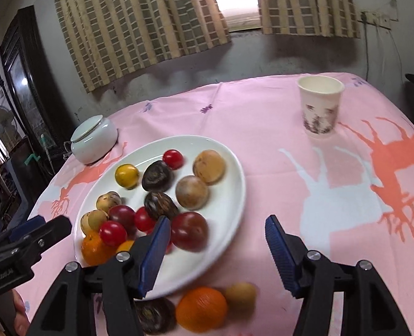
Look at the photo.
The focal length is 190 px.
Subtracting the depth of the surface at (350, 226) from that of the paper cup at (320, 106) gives 2.6 inches.
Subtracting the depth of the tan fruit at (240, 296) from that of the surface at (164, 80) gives 33.0 inches.
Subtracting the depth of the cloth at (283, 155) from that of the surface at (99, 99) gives 33.2 inches.
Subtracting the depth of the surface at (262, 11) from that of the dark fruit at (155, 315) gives -16.5 inches.
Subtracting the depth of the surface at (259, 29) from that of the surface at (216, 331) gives -22.5 inches.
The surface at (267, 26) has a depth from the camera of 23.1 inches.
